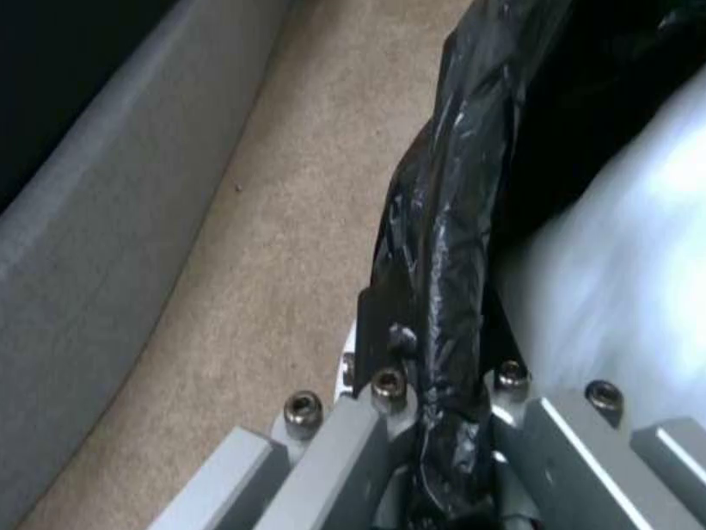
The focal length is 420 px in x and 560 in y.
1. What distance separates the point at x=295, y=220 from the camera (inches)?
22.6 in or so.
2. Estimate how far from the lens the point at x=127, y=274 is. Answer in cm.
Depth: 48.2 cm.
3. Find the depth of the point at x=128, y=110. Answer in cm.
Estimated at 45.4 cm.
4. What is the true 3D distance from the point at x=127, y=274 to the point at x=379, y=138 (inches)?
I get 14.1 in.
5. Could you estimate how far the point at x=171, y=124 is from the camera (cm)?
Close to 51.6 cm.
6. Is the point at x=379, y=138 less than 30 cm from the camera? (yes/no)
No.
